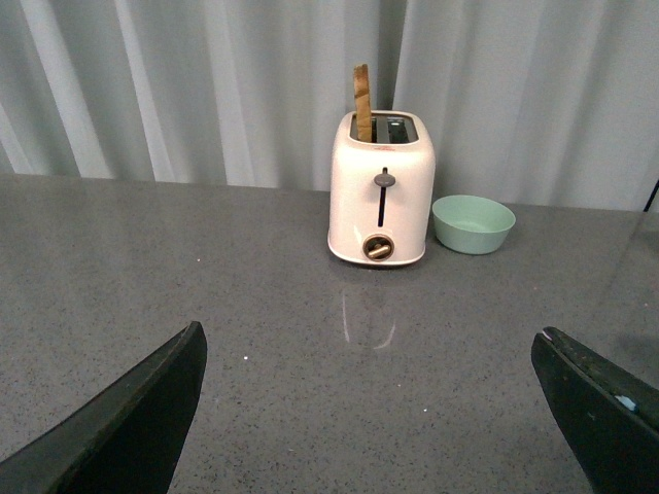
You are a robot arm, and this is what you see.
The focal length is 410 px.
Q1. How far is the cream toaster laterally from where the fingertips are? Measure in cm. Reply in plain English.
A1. Should be 5.3 cm right.

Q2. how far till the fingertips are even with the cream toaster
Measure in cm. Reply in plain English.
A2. Looks like 37.7 cm.

